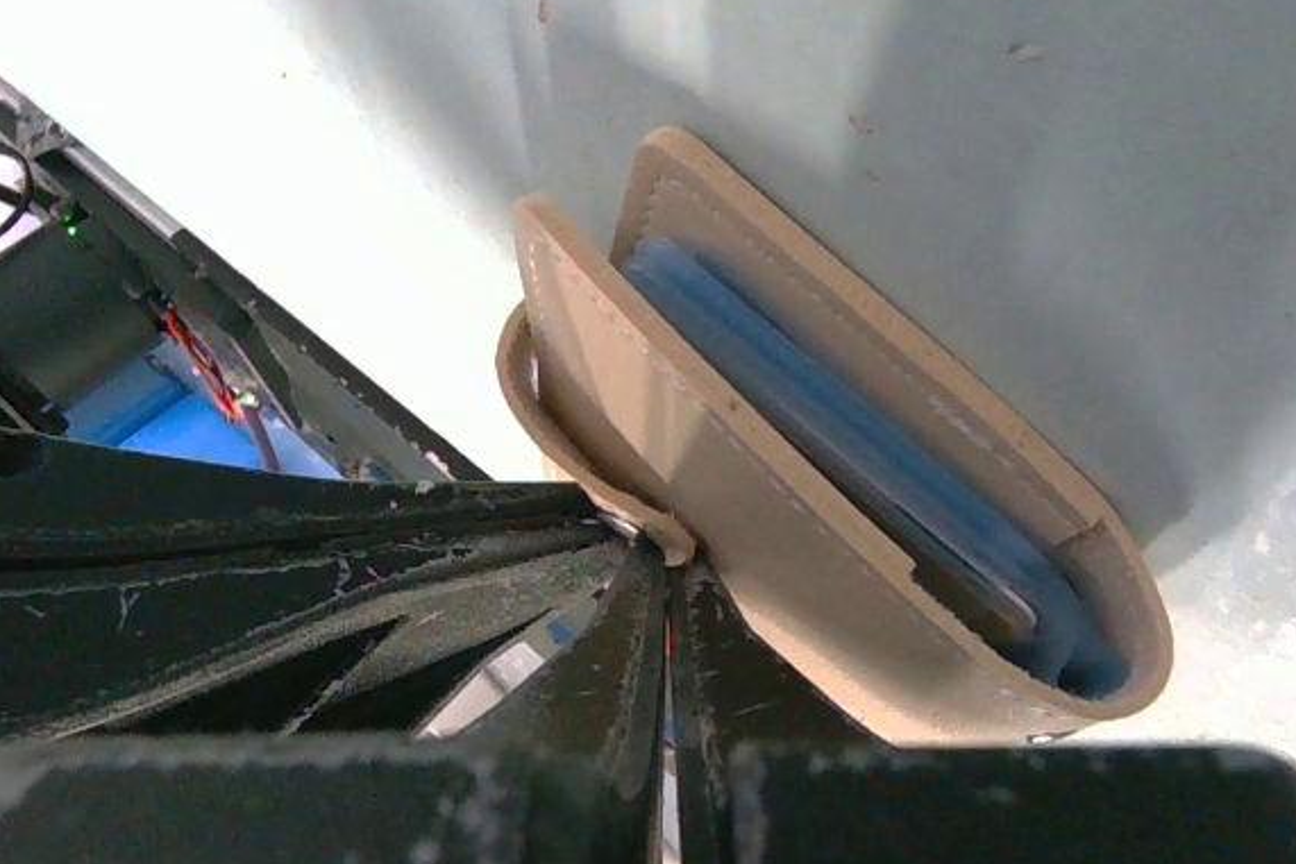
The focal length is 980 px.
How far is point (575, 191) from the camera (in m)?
0.123
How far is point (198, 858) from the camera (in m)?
0.032
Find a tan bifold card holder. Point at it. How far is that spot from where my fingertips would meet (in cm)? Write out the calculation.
Where the fingertips would meet: pixel (671, 563), depth ≈ 14.9 cm
Tan bifold card holder: pixel (636, 418), depth ≈ 11.8 cm
Forward = object depth - fingertip depth = 11.8 - 14.9 = -3.1 cm
Right of the fingertips ≈ -0.4 cm
Down from the fingertips ≈ -2.1 cm
Total distance = √(forward² + right² + down²) = √((-3.1)² + (-0.4)² + (-2.1)²) = 3.8 cm
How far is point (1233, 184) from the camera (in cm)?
6.2
